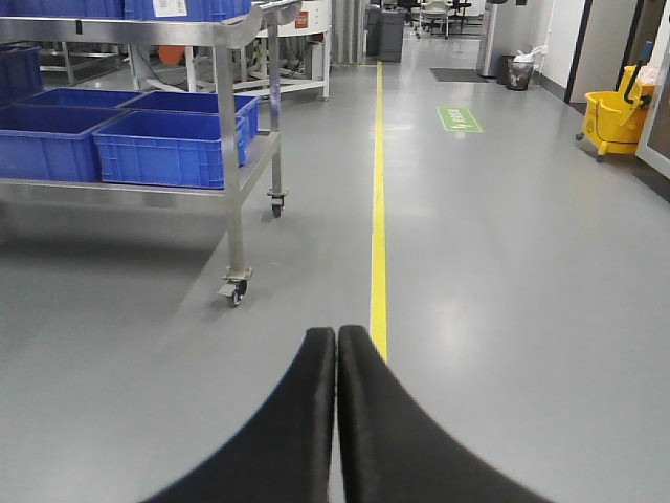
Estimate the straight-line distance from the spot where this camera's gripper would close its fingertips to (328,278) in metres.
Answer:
1.687

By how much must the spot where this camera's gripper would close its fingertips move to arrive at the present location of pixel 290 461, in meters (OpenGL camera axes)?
(-0.006, 0.001, 0.053)

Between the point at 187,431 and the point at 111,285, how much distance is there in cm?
78.9

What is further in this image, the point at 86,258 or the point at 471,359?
the point at 86,258

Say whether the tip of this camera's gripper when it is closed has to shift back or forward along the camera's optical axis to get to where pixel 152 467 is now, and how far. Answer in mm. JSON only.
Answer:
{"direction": "forward", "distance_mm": 1069}

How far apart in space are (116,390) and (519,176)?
2.459m

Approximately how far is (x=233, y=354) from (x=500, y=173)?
6.936ft

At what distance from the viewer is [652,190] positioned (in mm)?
2908

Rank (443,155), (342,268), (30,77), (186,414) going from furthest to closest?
(443,155) → (30,77) → (342,268) → (186,414)

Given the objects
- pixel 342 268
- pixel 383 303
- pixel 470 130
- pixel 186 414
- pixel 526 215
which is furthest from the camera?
pixel 470 130

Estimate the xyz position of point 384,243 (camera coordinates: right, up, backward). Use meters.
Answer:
(0.197, -0.029, -2.047)

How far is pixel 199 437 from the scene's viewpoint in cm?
127.2

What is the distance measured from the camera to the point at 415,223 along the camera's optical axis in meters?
2.232

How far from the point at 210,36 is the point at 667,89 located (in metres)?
2.559

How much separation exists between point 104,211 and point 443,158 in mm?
1998

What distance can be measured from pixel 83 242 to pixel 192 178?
0.744 metres

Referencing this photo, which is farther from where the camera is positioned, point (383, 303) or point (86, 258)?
point (86, 258)

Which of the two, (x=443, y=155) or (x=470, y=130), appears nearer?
(x=443, y=155)

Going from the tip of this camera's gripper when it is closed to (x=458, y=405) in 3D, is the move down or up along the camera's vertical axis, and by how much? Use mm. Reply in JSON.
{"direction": "down", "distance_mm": 384}

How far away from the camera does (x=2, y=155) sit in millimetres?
1699

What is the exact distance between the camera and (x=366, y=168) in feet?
9.543

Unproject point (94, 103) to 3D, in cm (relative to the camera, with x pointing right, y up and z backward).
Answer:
(-102.6, 56.9, -222.6)

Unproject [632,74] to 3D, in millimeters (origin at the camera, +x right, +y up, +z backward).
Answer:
(1700, 924, -2982)

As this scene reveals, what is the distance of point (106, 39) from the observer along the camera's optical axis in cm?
141.9

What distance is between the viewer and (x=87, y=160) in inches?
66.91

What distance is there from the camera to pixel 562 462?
124.6 cm

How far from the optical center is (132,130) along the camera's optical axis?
1912 millimetres
